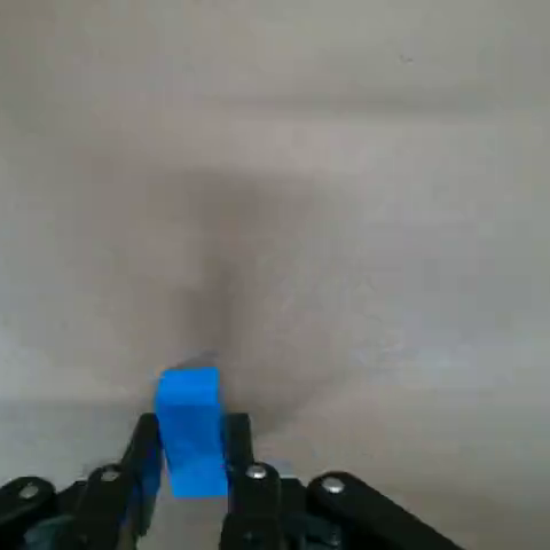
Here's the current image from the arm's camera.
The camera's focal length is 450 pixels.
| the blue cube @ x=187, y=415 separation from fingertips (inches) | 1.0 |
